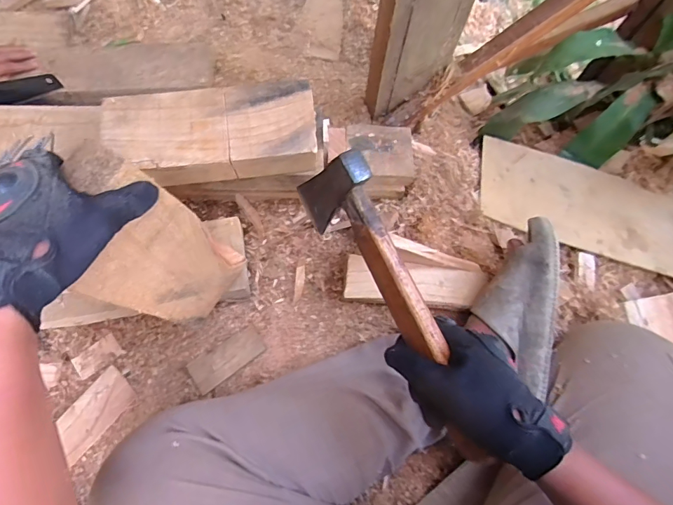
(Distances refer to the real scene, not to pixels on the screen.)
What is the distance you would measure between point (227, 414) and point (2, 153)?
524 millimetres

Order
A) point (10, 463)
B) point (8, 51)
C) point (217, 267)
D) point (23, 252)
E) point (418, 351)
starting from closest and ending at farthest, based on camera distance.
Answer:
1. point (10, 463)
2. point (23, 252)
3. point (418, 351)
4. point (217, 267)
5. point (8, 51)

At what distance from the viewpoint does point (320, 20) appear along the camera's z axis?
2.883ft

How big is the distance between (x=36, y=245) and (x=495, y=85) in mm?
1195

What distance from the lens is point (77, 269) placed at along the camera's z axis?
266mm

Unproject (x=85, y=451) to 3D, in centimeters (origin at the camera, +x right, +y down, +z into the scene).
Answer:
(-34.4, 27.3, 52.7)

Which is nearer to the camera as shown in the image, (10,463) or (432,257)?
(10,463)

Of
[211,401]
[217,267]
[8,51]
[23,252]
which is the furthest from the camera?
[8,51]

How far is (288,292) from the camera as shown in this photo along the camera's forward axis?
627 millimetres

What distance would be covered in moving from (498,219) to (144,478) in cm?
64.8

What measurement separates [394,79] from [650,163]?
0.566m

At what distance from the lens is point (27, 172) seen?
26.4cm

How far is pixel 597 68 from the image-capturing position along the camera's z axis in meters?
0.926

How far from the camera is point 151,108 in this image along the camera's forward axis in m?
0.535

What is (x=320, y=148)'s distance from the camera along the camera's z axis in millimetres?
603

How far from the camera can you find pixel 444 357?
39.8 centimetres

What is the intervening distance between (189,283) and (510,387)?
0.351 meters

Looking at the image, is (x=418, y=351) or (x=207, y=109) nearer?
(x=418, y=351)

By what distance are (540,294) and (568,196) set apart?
13.52 inches

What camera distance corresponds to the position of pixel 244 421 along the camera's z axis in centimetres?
43.3

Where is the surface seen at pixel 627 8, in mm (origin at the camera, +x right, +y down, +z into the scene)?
(560, -472, 852)

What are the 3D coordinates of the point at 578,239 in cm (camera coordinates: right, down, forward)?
(41.4, -2.2, 75.1)

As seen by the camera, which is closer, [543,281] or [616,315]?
[543,281]
